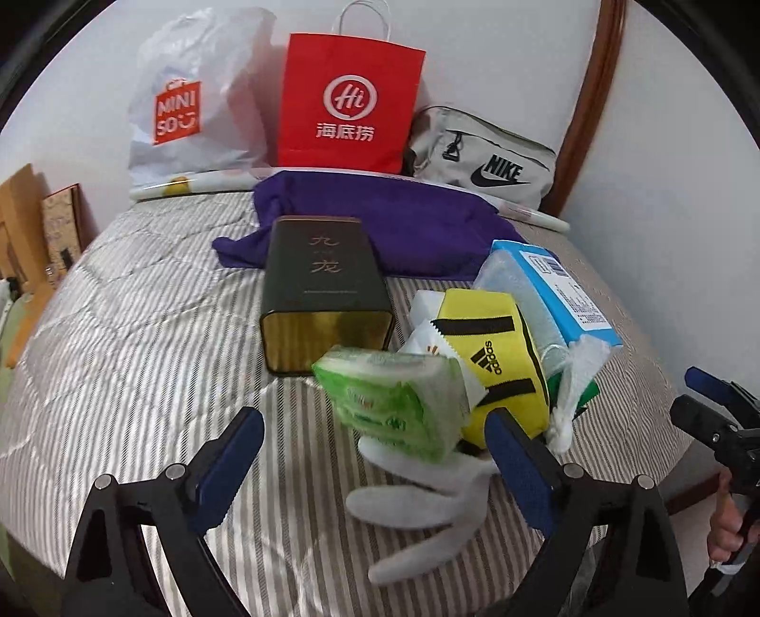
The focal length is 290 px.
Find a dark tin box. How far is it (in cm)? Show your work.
Location: (323, 290)
Endpoints: (261, 296), (390, 296)
Size in the image = 390 − 261 = 129 px
Real size ≈ 7.7 cm
Depth = focal length × real size ÷ size in the image = 290 × 7.7 ÷ 129 = 17.3 cm
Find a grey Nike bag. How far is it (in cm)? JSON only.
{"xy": [485, 162], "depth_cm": 45.9}
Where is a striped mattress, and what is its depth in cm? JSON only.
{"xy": [143, 342], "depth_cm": 18.3}
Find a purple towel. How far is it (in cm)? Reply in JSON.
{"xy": [380, 214], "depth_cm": 38.3}
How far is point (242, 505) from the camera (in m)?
0.130
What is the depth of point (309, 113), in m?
0.378
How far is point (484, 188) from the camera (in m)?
0.488
